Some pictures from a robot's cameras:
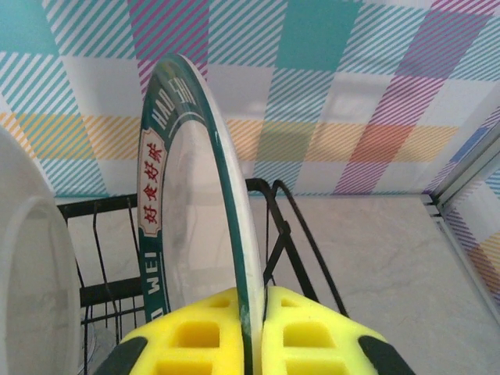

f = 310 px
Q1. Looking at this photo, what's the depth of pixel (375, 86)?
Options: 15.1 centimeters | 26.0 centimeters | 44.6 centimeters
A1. 44.6 centimeters

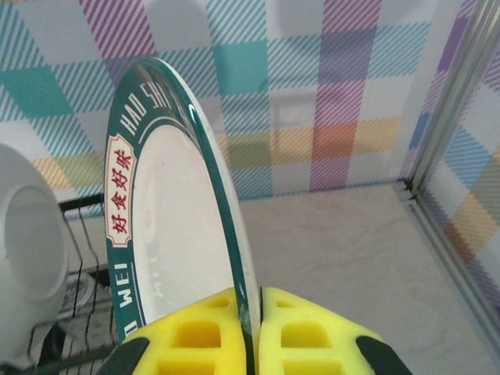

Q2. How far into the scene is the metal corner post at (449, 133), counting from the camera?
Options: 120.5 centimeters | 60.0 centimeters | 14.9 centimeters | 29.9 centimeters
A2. 60.0 centimeters

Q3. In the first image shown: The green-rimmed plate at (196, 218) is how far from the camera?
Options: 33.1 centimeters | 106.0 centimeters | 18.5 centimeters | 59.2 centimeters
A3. 18.5 centimeters

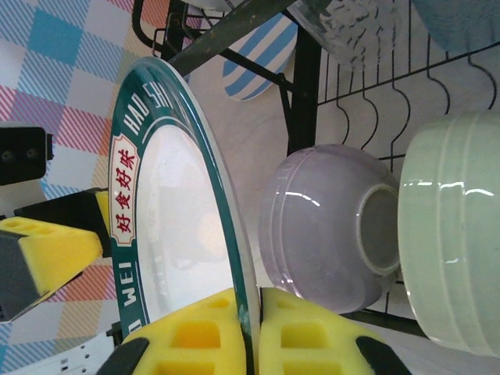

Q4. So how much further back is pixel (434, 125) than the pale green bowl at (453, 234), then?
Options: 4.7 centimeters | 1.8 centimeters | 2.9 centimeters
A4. 2.9 centimeters

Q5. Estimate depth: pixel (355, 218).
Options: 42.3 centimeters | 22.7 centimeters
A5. 22.7 centimeters

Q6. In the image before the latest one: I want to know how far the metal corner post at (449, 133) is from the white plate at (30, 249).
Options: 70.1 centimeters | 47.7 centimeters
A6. 70.1 centimeters

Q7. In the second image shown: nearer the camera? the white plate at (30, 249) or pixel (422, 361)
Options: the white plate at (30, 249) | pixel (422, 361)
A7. the white plate at (30, 249)

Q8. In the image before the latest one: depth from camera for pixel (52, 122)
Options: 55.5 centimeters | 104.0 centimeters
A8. 55.5 centimeters

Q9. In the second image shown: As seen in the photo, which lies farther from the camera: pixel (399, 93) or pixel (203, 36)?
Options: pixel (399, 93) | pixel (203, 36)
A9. pixel (399, 93)

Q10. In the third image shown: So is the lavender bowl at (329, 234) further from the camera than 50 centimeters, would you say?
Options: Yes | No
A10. No

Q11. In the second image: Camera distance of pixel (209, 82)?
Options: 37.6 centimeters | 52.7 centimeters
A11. 52.7 centimeters

